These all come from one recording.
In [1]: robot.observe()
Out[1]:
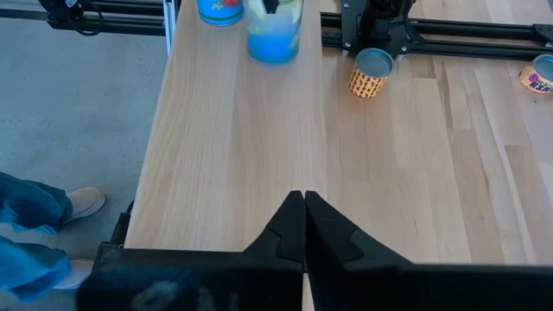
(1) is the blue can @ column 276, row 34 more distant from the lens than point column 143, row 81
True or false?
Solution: false
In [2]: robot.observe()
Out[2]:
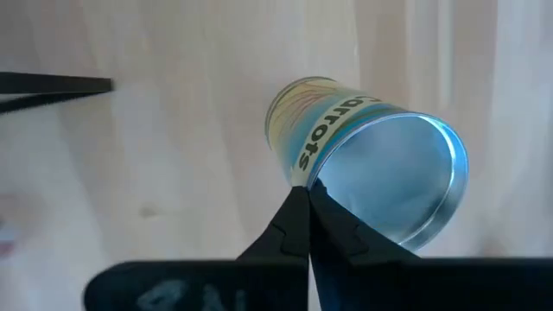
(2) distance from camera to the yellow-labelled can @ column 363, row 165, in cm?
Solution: 13.3 centimeters
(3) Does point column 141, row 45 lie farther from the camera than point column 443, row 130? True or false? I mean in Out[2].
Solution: true
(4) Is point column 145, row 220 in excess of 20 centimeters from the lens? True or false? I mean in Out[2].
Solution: true
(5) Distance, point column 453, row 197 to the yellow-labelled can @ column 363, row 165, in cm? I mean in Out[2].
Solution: 4.4 centimeters
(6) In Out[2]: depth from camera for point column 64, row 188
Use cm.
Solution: 26.4 centimeters
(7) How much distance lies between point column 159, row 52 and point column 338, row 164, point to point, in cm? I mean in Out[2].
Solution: 19.9 centimeters
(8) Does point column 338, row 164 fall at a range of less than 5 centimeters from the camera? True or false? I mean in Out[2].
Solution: false
